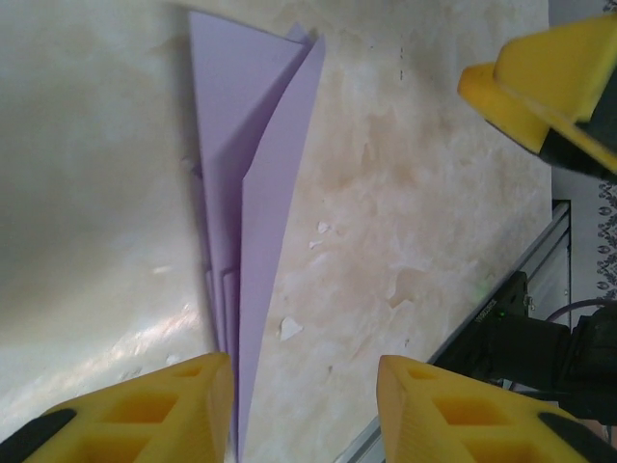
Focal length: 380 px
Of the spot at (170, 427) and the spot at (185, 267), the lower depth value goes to the spot at (170, 427).
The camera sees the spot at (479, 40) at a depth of 32 centimetres.
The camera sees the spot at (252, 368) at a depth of 18 centimetres.
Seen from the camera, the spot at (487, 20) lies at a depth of 33 centimetres.
